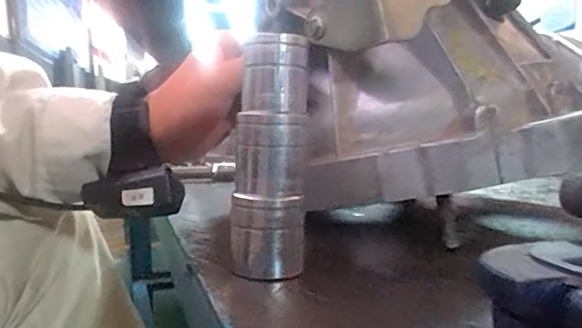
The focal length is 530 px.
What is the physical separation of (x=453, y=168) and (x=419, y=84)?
7.0cm

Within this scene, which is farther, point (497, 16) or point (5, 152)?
point (497, 16)

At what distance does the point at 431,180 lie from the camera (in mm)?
340

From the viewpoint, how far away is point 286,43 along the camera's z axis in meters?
0.273

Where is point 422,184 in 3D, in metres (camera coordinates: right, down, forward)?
(0.085, 0.013, 0.343)

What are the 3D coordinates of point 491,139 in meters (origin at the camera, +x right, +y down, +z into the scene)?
(0.126, -0.016, 0.332)

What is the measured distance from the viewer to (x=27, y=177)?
14.89 inches

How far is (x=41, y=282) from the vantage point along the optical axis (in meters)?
0.448

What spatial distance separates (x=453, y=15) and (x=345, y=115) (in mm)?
108

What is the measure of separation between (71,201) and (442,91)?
0.286m

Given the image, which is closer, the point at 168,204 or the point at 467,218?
the point at 467,218

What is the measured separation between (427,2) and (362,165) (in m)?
0.119

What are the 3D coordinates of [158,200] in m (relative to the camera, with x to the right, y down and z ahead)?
(-0.096, 0.027, 0.383)

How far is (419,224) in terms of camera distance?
350mm

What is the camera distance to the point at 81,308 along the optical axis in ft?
1.565

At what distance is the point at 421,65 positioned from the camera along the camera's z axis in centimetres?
37.1

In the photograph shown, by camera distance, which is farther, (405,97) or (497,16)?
(497,16)

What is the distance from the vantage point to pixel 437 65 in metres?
0.364

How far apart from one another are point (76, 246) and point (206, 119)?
0.183 meters

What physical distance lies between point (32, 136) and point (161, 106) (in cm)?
9.2

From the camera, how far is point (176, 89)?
391 millimetres

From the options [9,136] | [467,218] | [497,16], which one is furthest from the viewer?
[497,16]

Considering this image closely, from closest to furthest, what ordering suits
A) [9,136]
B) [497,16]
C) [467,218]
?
[467,218] < [9,136] < [497,16]
